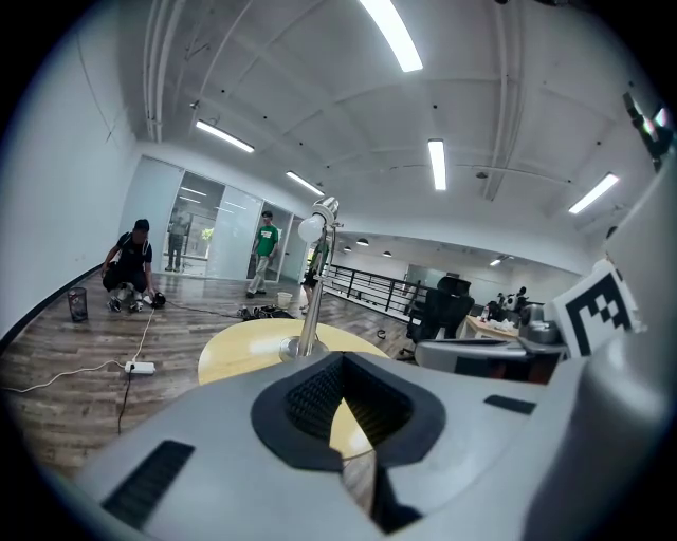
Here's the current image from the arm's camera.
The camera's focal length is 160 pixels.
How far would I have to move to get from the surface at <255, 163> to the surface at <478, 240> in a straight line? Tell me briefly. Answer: About 20.2 ft.
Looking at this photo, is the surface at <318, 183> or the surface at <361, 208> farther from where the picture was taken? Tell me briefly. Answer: The surface at <361, 208> lies farther out.
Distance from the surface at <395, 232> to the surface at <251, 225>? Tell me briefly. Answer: They're about 13.2 ft apart.
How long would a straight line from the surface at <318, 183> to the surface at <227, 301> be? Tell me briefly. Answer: Around 11.4 ft, point to point.
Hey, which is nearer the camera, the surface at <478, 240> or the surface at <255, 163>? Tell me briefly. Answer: The surface at <478, 240> is nearer the lens.
